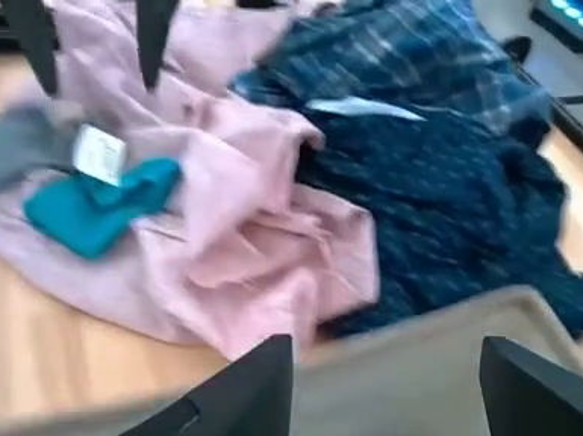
**Is a rightward move of the pink garment at 246,265 required to bring it in line with the stationary gripper?**
Yes.

**In this photo, which way must the fabric at 23,143 travel vertically to reach the pink garment at 246,265: up or down?**
Down.

**The pink garment at 246,265 is fixed in place; which horizontal direction should the navy dotted garment at 461,191 be shifted to reach it?**
Left.

**Does pushing the gripper 10 centimetres ahead make its fingertips overshoot the white tag at 97,152?**
No.

**are your jaws left of the white tag at 97,152?**
No.

**Should the gripper move right or left so that it ends up closer to the fabric at 23,143?**
Left.

**Moving the pink garment at 246,265 toward the teal cloth at 81,211: is that a move to the left or to the right in this view?**
Left.

